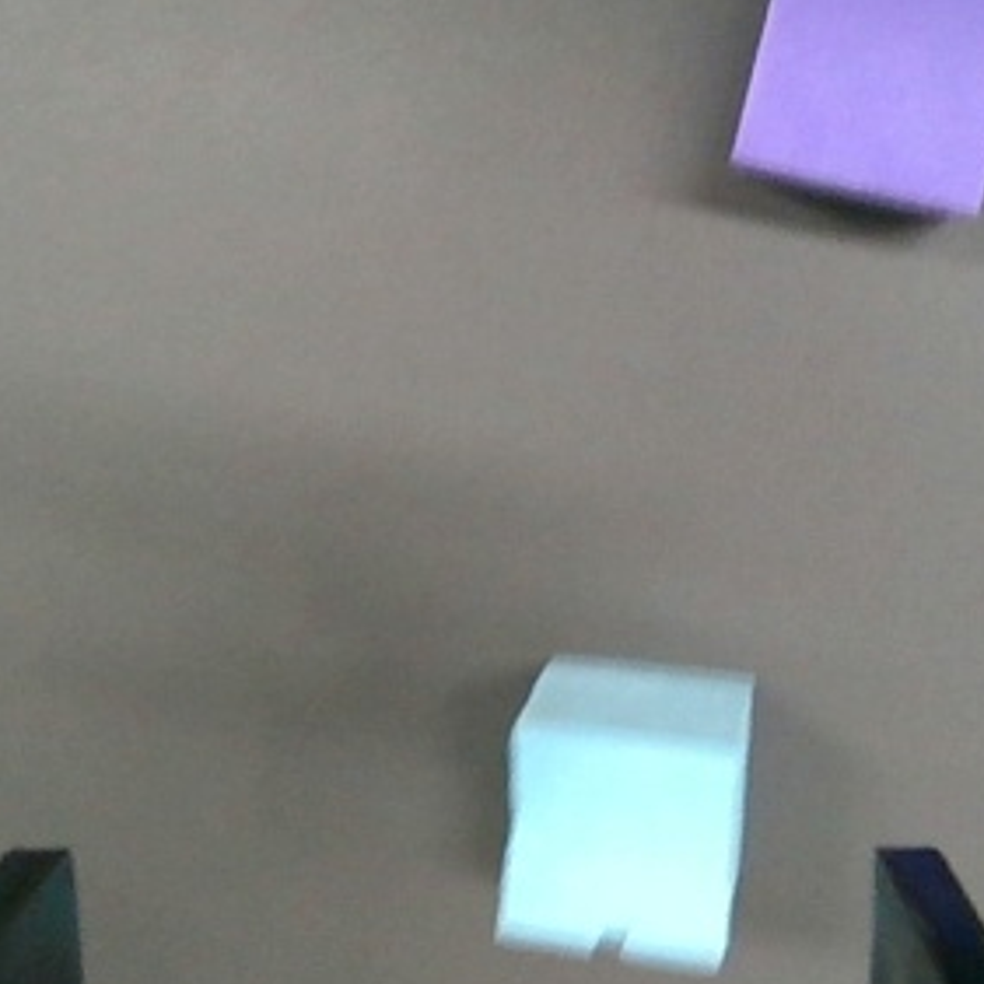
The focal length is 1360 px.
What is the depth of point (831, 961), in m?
0.417
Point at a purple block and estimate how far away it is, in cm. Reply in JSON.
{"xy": [891, 61], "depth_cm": 33.2}
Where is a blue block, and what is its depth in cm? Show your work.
Pixel: (625, 810)
Edges: (510, 803), (744, 825)
Span in pixels = sqrt((744 - 510)^2 + (825 - 803)^2) = 235 px
Actual span: about 6.1 cm
Depth = focal length * actual span / span in pixels = 1360 * 6.1 / 235 = 35.3 cm
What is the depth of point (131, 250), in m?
0.431
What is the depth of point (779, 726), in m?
0.412
